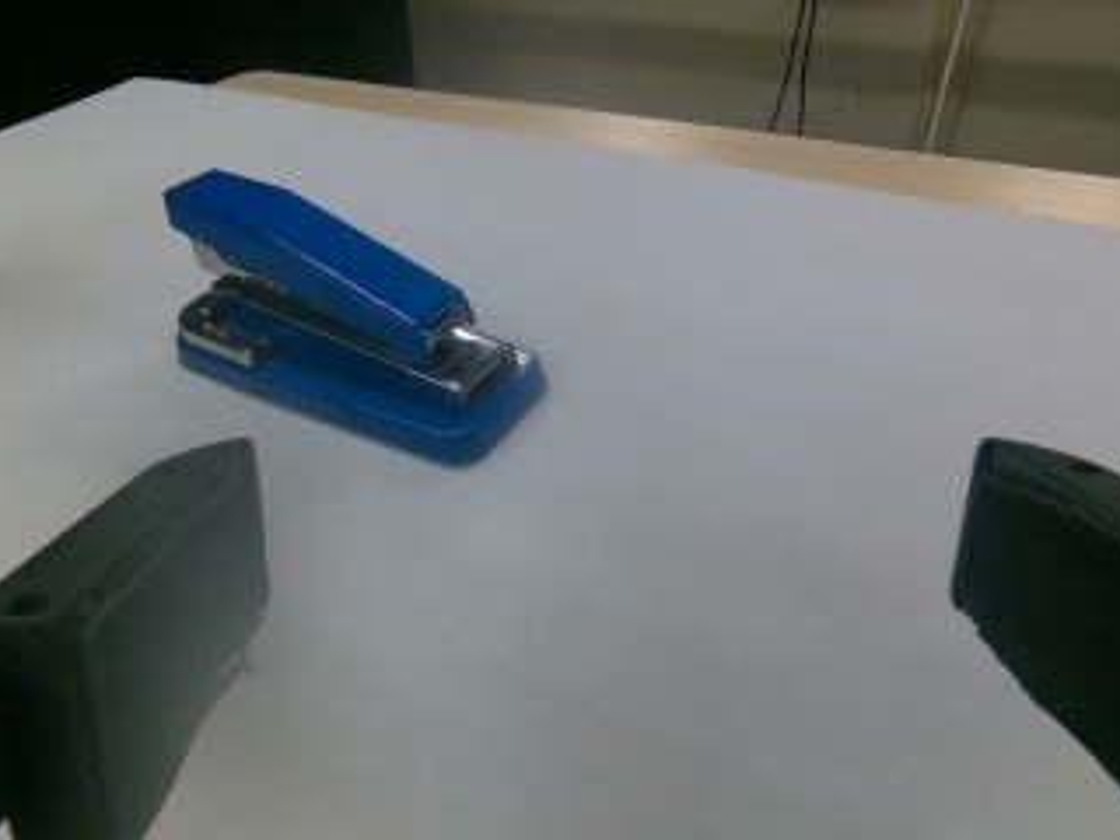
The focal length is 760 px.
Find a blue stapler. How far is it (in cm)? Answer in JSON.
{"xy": [330, 327], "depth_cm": 24.2}
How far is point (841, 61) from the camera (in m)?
1.264
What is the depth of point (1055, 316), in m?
0.253
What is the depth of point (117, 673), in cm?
6.1
